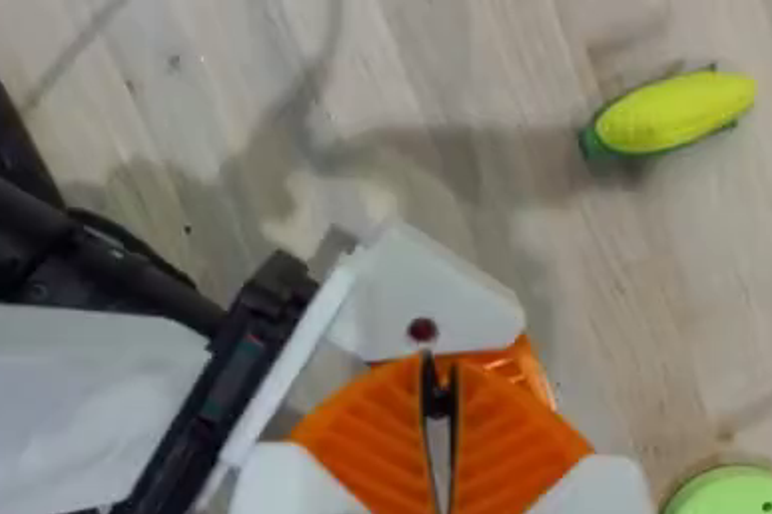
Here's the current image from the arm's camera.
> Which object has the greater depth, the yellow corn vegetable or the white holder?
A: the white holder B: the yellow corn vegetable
B
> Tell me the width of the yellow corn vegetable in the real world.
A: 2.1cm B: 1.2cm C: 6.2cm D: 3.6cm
D
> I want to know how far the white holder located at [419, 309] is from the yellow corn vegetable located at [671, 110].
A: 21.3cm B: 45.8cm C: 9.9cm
A
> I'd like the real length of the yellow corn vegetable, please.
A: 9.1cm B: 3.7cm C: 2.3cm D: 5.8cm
A
